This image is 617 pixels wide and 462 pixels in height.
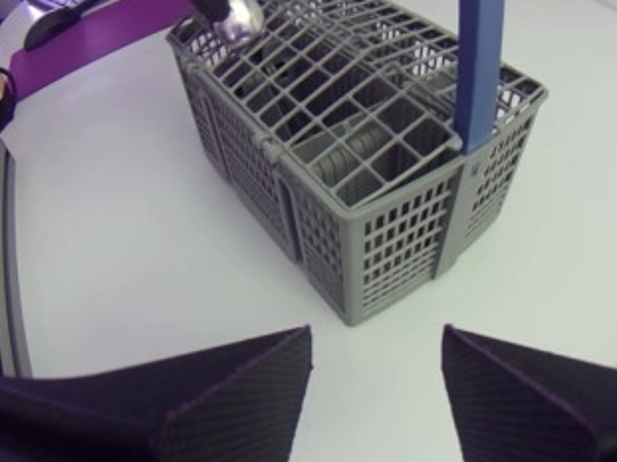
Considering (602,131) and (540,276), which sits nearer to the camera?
(540,276)

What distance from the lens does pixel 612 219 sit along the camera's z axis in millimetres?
300

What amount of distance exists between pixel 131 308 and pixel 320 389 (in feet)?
0.49

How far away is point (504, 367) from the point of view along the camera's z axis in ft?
0.27

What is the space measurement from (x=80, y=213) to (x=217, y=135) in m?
0.17

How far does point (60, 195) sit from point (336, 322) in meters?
0.30

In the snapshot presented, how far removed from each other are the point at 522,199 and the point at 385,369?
17.6cm

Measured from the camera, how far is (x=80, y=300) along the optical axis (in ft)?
1.04

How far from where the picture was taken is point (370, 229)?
212 mm

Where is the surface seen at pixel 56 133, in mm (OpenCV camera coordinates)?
(-304, -110, 469)

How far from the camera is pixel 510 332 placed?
0.850 feet

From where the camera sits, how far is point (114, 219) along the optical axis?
0.37 metres

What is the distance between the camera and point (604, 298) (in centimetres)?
26.0

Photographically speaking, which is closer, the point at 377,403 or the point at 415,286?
the point at 377,403

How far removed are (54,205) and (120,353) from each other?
0.624 feet

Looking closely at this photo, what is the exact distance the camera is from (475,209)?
26.0 cm

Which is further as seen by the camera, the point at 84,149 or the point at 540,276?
the point at 84,149

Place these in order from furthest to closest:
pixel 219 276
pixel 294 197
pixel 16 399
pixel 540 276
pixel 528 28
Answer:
pixel 528 28
pixel 219 276
pixel 540 276
pixel 294 197
pixel 16 399

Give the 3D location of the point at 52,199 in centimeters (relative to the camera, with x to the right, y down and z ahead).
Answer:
(-25.6, -2.9, 39.5)

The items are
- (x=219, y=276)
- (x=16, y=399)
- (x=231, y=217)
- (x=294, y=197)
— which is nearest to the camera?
(x=16, y=399)

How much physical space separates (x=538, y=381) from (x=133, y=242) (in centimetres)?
33.2

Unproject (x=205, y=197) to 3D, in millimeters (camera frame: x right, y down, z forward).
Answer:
(-86, -27, 368)

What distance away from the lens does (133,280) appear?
324 millimetres
